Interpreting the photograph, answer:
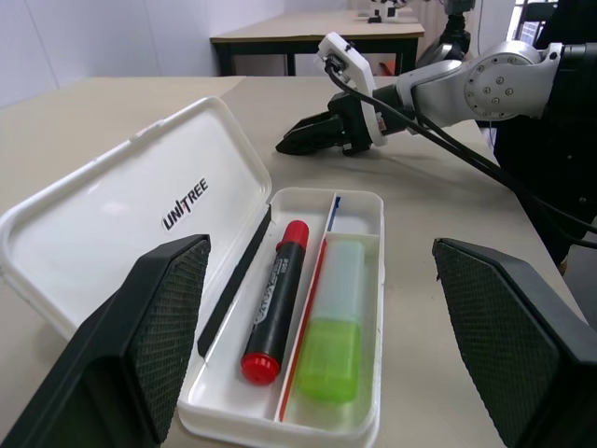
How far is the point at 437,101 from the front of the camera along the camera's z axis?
1.094 feet

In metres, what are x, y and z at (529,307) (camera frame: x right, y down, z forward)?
(0.041, 0.014, 0.065)

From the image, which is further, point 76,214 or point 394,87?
point 394,87

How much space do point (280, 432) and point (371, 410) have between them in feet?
0.128

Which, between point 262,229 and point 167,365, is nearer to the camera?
point 167,365

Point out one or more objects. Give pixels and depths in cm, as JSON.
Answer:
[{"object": "lid", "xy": [140, 214], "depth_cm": 17.7}, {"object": "green-capped highlighter", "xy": [334, 336], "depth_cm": 18.6}, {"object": "red marker", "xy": [277, 300], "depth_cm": 20.6}]

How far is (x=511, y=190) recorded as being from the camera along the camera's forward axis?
31.8 centimetres

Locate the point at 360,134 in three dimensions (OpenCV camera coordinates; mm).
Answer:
(62, -92, 371)

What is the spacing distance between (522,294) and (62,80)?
0.883 metres

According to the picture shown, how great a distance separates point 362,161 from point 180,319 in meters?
0.331

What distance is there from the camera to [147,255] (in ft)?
0.262

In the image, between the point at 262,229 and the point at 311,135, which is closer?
the point at 262,229

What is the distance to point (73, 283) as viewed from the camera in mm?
137

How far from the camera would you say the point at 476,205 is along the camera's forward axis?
302mm

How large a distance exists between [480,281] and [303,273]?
172 millimetres

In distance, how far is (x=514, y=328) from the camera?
0.066 metres

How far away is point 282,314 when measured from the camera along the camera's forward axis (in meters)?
0.199

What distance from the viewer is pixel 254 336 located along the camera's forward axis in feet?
0.610
